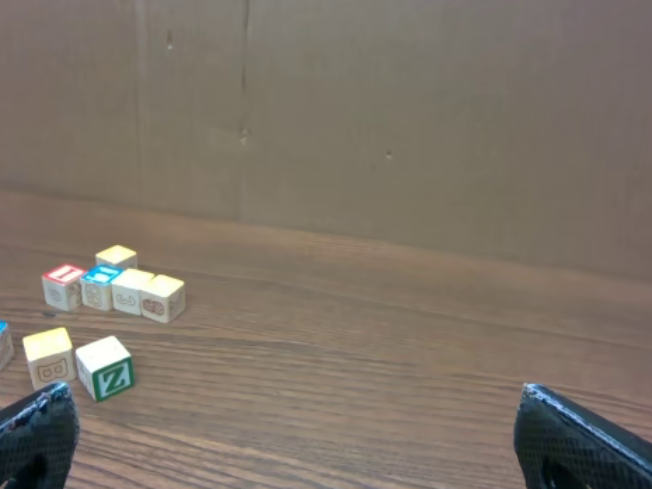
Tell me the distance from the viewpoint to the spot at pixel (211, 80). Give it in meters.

About 0.569 meters from the camera.

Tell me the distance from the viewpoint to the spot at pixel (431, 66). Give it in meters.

About 0.538 meters from the camera.

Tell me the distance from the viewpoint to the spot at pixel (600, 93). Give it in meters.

About 0.533 meters from the camera.

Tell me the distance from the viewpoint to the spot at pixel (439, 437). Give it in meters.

About 0.333 meters from the camera.

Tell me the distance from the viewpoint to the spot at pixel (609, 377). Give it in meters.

About 0.422 meters from the camera.

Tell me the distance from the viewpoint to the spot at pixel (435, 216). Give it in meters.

About 0.613 meters from the camera.

